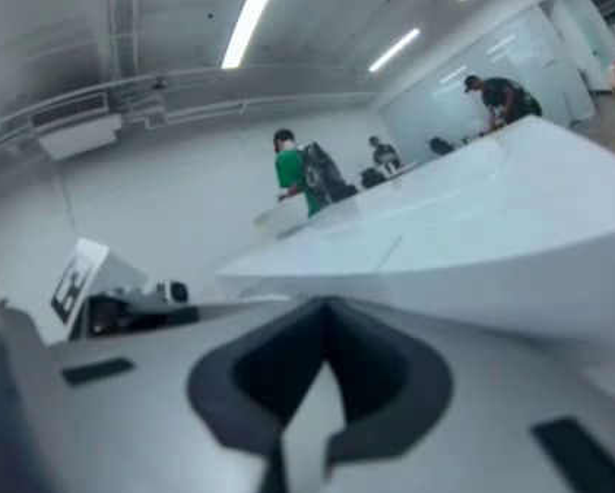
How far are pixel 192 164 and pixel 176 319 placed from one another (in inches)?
131.80

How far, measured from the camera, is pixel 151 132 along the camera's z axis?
253.6cm

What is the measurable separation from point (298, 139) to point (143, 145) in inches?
100.58

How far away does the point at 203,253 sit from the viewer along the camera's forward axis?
283.7 centimetres

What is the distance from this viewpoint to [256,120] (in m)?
3.347

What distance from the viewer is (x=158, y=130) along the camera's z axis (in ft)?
8.483

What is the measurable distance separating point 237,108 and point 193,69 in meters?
0.982

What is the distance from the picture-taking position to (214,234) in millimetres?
2914

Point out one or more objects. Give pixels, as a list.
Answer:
- microwave (98, 280)

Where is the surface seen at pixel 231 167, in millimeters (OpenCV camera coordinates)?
(-1169, -1149, 3094)

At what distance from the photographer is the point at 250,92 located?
3.090 metres

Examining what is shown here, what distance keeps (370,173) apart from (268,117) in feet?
6.842

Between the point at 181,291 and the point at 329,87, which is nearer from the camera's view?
the point at 181,291

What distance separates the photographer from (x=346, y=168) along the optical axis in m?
4.161

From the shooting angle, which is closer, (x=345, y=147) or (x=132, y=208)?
(x=132, y=208)

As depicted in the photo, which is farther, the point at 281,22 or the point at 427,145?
the point at 427,145

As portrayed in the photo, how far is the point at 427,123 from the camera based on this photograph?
4.162 meters

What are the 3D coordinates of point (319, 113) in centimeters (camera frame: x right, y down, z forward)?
(21.8, -275.6, 402.3)
